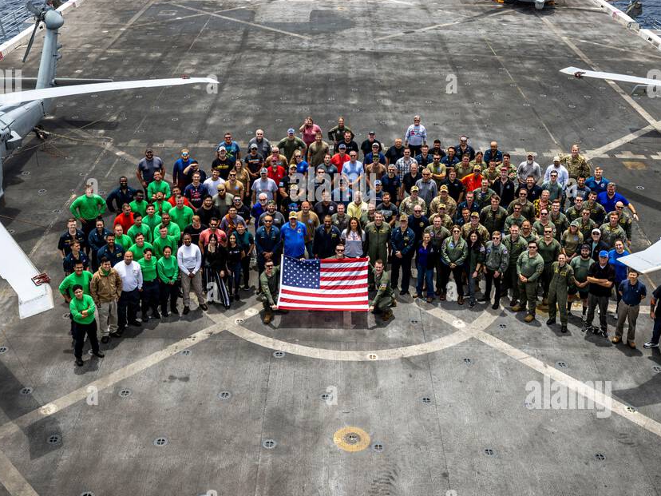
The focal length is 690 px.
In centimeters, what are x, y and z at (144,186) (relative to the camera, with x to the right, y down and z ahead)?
(-555, -185, 2077)

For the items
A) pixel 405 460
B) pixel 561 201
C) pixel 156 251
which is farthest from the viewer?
pixel 561 201

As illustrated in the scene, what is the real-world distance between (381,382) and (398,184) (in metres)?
6.60

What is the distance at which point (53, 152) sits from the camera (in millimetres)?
25127

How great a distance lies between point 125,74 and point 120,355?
1895cm

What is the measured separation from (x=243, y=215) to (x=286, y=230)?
2.40m

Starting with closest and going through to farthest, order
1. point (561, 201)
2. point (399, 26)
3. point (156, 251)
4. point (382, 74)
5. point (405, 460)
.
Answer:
point (405, 460)
point (156, 251)
point (561, 201)
point (382, 74)
point (399, 26)

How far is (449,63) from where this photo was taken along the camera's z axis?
33.4 metres

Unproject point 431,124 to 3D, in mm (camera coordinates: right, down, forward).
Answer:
(3982, -4881, 27222)

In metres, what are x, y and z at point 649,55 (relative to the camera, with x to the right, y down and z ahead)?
(15.98, -9.65, 34.47)

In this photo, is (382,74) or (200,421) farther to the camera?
(382,74)

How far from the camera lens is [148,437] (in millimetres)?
13831

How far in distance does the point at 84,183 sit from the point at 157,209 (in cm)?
648

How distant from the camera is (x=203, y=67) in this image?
1273 inches

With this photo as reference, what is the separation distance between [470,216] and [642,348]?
5.02 m

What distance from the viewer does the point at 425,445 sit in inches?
540

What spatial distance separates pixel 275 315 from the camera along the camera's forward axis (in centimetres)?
1735

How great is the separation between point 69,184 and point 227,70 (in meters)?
11.6

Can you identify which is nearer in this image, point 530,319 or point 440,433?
point 440,433

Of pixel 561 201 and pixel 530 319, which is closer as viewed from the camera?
pixel 530 319

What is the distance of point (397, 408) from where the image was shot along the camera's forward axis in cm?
1458

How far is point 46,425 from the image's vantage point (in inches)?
554

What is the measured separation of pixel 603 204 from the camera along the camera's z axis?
18.3 meters
